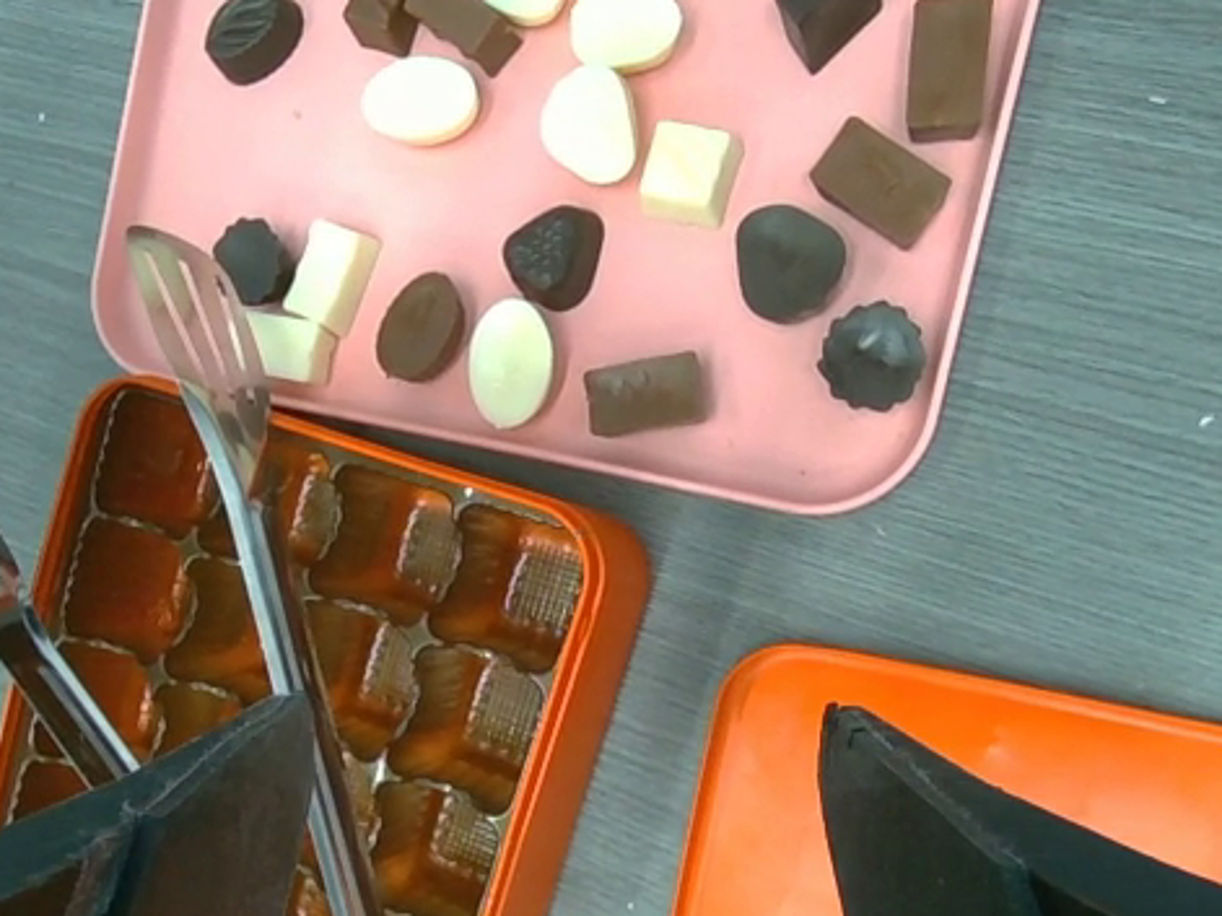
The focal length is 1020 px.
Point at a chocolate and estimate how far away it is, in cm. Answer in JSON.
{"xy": [870, 177], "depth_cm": 28.9}
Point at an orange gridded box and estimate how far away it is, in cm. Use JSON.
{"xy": [473, 600], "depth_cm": 33.4}
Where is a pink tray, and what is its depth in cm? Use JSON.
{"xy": [281, 151], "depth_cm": 36.4}
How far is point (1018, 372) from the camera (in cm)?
29.1
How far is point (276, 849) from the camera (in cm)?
13.5
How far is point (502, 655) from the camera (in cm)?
33.2
